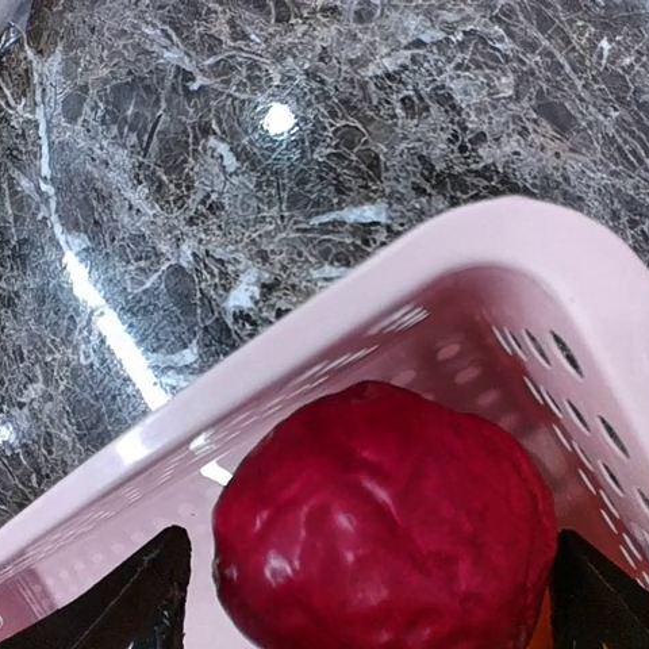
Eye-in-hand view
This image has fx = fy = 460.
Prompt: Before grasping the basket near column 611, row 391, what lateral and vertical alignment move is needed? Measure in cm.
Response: 2.9 cm right, 5.9 cm up.

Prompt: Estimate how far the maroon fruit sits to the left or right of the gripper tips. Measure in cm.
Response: 0.3 cm right.

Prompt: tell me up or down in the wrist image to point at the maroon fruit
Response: Up.

